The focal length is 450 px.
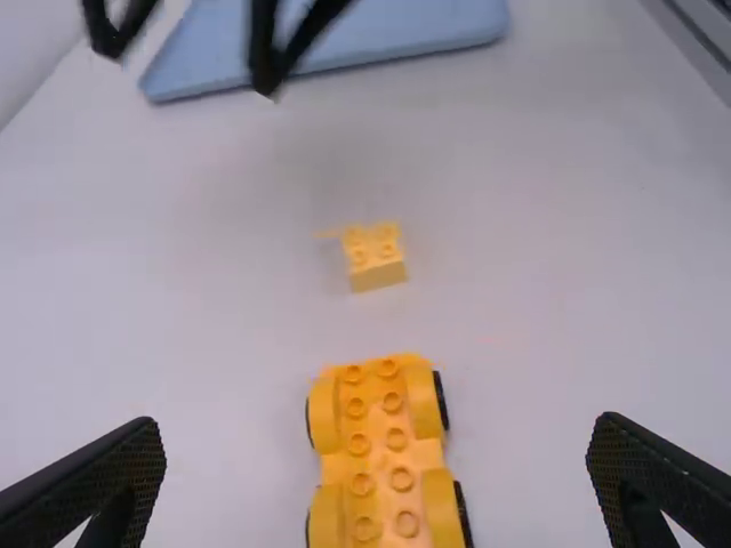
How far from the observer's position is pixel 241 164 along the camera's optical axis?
36.1 centimetres

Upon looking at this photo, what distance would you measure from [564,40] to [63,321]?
450 mm

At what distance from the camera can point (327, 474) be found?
18.0 cm

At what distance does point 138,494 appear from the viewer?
0.09 meters

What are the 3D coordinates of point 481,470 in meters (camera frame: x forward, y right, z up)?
(0.190, 0.045, -0.083)

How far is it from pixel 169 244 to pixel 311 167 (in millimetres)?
118

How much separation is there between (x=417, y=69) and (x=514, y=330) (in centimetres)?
27.9

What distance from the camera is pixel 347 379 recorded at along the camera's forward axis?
0.20m

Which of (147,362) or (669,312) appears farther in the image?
(147,362)

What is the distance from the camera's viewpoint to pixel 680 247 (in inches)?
9.41

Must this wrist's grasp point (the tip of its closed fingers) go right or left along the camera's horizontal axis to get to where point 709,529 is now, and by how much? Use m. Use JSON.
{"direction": "right", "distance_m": 0.047}

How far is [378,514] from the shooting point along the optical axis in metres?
0.17

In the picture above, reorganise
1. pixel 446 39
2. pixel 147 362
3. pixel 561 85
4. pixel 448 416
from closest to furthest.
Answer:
pixel 448 416 < pixel 147 362 < pixel 561 85 < pixel 446 39

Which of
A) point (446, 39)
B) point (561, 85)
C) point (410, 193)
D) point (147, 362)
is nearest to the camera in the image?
point (147, 362)

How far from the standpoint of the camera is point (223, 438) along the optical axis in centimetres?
22.1

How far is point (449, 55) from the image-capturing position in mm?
405

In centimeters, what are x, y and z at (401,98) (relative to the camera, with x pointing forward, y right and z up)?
(37.6, 2.2, 15.2)

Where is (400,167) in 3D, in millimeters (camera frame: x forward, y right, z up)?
(322, 18, 80)

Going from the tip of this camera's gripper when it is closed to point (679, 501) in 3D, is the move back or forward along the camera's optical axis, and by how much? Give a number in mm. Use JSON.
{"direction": "back", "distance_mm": 27}

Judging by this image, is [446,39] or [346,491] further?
[446,39]

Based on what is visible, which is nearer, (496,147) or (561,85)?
(496,147)

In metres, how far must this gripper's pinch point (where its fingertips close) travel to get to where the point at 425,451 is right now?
0.09

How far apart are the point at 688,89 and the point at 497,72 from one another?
14.0 centimetres

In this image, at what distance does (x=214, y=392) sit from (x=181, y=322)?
2.29 inches

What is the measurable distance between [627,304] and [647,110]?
17.0 cm

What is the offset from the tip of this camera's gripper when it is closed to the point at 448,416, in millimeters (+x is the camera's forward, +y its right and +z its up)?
(100, 31, -26)

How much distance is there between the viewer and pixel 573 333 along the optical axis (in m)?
0.22
